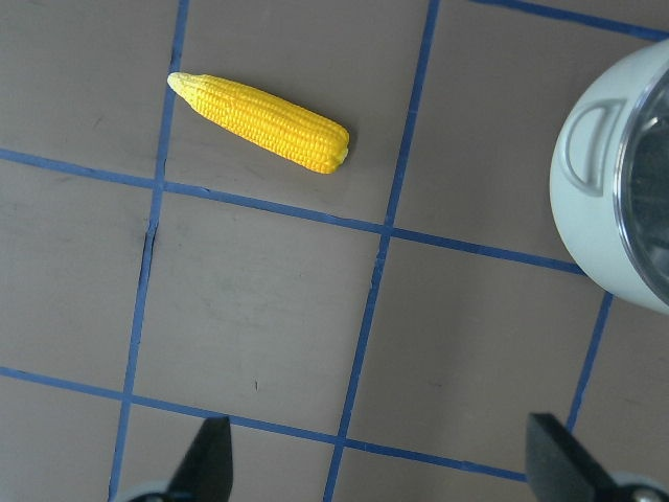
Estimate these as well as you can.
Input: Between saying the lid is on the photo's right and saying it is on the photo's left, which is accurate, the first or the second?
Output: The first.
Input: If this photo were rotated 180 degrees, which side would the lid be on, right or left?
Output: Left.
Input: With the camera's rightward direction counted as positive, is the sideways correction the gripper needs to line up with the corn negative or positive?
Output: Negative.
